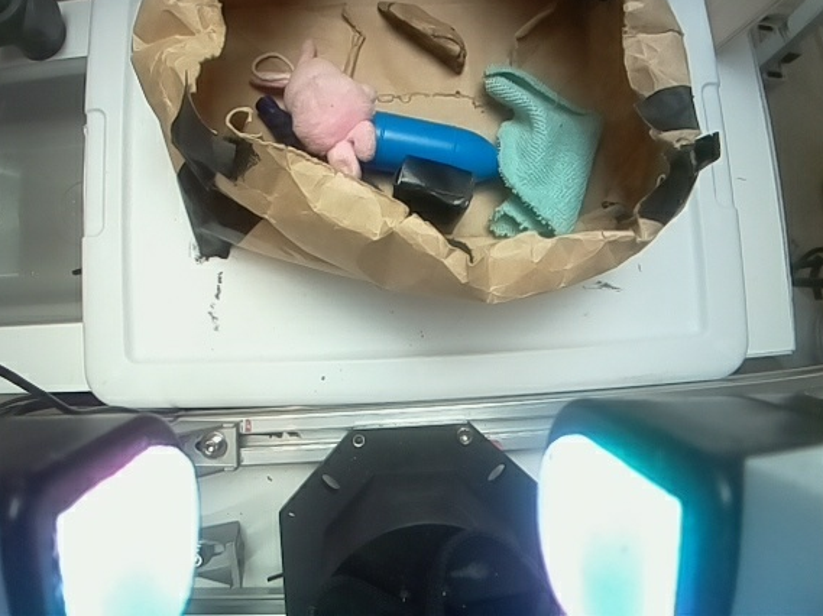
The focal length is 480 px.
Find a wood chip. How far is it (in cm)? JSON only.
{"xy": [423, 32], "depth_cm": 28.8}
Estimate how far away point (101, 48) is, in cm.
30.2
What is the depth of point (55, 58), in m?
0.307
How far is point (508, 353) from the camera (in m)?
0.284
